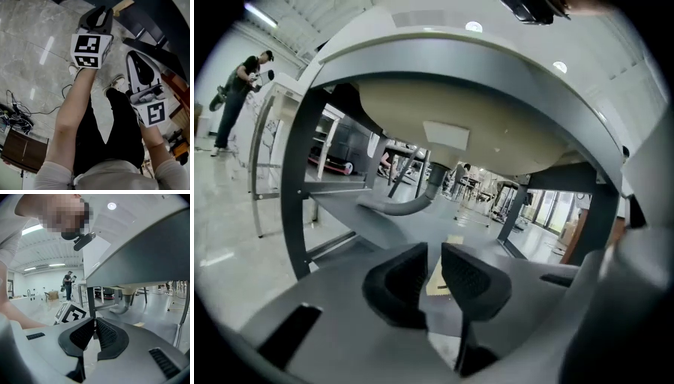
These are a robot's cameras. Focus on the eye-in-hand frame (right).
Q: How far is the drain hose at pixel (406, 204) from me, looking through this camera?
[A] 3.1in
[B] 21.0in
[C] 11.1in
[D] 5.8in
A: C
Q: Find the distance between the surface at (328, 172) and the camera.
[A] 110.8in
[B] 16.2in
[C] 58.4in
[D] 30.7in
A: D
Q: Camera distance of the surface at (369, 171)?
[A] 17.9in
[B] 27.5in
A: A
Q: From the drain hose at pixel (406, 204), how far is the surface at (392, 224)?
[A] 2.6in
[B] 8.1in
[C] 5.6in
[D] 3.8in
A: A
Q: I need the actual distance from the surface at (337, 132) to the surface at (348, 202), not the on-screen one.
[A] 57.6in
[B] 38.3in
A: B
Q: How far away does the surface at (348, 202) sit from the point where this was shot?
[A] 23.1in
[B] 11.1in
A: B
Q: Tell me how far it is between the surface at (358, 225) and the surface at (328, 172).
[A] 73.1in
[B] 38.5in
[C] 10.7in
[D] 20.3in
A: B
